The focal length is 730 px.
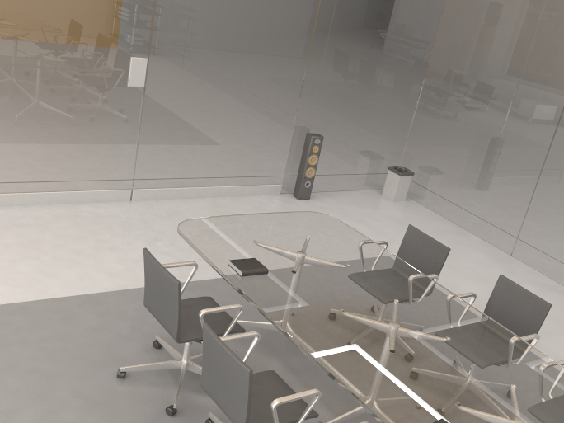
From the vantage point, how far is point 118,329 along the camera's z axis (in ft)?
15.6

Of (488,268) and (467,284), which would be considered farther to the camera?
(488,268)

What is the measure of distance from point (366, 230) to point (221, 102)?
1912 millimetres

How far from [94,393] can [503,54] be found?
5448 millimetres

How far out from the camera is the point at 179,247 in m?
6.12

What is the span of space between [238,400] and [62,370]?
55.6 inches

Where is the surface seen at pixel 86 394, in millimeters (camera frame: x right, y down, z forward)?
(-1090, 1024, 4079)

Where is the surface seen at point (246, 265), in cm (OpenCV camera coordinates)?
(-21, 31, 428)

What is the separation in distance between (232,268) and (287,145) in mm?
3538

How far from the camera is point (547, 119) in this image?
281 inches

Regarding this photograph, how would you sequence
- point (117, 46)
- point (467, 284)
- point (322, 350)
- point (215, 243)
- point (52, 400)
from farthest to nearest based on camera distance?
point (467, 284), point (117, 46), point (215, 243), point (52, 400), point (322, 350)

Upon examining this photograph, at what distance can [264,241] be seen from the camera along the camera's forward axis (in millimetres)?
4749

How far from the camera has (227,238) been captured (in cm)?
467

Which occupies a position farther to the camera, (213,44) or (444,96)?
(444,96)

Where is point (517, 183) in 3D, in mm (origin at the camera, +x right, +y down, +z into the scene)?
(2409, -287, 7430)

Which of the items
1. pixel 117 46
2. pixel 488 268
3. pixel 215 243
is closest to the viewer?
pixel 215 243

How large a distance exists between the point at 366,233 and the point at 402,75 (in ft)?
6.62

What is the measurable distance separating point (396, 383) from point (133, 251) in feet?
9.95

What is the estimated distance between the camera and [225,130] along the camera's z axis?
7.14 metres

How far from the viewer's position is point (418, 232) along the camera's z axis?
5.30 metres

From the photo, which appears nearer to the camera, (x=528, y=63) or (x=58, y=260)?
(x=58, y=260)

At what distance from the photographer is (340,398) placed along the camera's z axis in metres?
4.51

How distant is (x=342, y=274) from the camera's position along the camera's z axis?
4498mm
